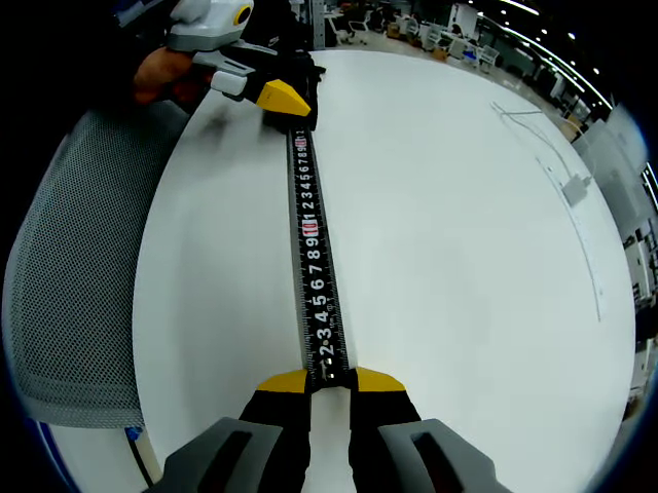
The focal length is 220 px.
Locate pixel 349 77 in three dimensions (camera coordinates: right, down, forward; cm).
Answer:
(2.9, -29.8, 25.6)

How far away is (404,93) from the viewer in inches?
9.49

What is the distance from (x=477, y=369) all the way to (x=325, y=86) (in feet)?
1.228

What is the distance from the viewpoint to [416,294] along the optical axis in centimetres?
14.1

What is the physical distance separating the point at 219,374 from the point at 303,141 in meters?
0.204

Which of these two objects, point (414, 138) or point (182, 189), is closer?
point (182, 189)

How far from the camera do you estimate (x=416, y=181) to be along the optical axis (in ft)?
0.575

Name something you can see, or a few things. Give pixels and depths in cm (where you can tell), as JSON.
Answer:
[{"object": "case", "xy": [292, 76], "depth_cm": 15.1}, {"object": "grey mesh chair", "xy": [77, 267]}, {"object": "blade", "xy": [312, 265], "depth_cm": 12.5}]

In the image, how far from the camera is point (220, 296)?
0.139m

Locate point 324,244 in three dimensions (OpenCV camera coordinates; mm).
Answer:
(-4, -10, 131)

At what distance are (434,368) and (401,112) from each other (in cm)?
27.9

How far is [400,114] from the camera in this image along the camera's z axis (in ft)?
0.708

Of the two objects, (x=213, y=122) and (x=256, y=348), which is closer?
(x=256, y=348)

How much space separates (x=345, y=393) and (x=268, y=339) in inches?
2.36

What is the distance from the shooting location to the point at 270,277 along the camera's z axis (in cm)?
14.4

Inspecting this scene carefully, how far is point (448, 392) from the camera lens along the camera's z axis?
0.379 feet

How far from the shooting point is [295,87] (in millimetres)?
156

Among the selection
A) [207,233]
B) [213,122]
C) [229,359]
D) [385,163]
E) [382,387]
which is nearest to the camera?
[382,387]
